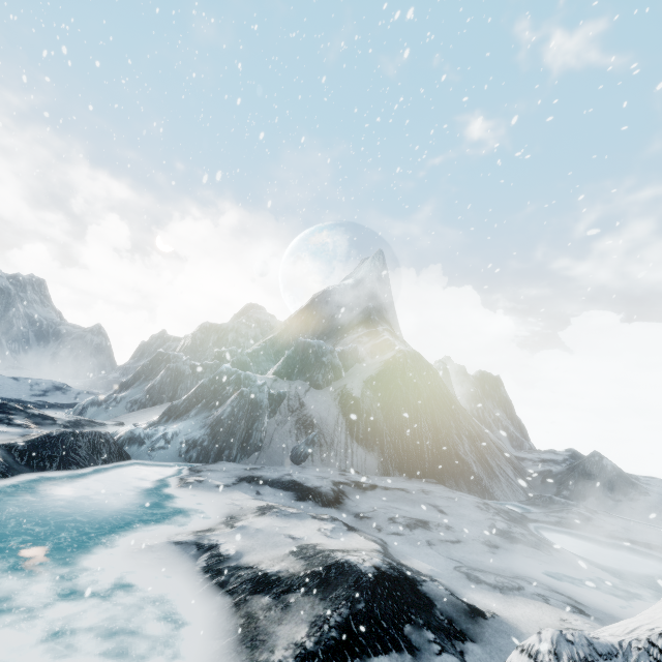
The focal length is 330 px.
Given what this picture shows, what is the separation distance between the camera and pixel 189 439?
1884 centimetres

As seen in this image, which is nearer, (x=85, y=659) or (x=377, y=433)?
(x=85, y=659)

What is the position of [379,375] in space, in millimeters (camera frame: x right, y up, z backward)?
(4157, -3889, -28609)

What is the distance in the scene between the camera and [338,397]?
26.3 meters

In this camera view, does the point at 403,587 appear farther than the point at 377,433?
No

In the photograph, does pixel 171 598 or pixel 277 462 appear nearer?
pixel 171 598

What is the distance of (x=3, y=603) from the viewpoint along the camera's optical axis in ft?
17.3

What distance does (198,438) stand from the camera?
1906 cm

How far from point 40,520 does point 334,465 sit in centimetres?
1423

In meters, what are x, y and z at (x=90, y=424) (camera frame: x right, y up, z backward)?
(-16.42, -6.39, -22.59)

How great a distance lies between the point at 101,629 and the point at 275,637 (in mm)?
2684

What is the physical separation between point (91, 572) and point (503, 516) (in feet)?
51.0

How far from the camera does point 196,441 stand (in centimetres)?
1888

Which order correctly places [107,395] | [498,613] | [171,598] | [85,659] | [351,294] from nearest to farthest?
[85,659]
[171,598]
[498,613]
[107,395]
[351,294]

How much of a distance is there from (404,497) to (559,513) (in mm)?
8972

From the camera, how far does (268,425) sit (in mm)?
22906

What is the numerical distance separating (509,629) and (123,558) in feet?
25.1

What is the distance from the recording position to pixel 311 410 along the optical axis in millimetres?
24594

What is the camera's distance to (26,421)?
18.5 meters

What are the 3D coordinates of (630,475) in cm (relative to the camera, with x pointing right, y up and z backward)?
(3155, -1520, -3488)

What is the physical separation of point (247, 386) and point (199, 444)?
19.6 ft

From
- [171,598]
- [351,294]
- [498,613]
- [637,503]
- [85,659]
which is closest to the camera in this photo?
[85,659]

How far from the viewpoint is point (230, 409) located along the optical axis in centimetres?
2094
